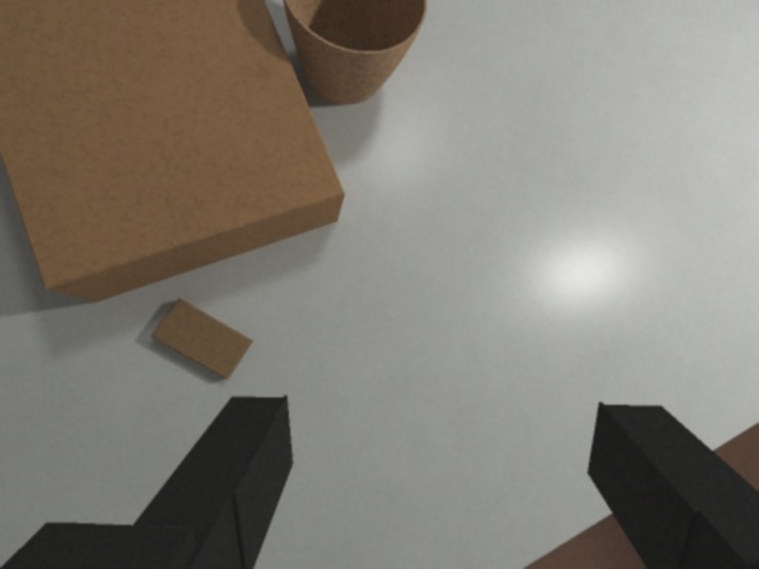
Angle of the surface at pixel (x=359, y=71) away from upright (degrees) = 10
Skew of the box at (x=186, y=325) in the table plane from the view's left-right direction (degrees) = 30
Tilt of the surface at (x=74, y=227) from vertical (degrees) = 90
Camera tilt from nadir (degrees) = 15
